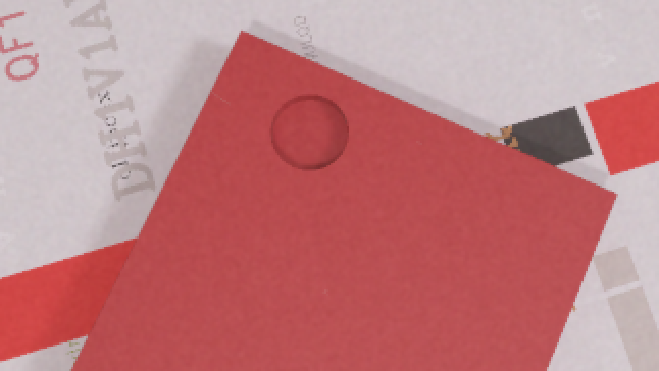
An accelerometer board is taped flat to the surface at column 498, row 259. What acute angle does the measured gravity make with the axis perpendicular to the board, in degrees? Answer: Roughly 0°.
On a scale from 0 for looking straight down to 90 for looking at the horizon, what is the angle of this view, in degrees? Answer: Roughly 11°.
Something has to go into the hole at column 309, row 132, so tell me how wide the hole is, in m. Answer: Roughly 0.031 m.
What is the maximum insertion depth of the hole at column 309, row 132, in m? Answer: Roughly 0.008 m.
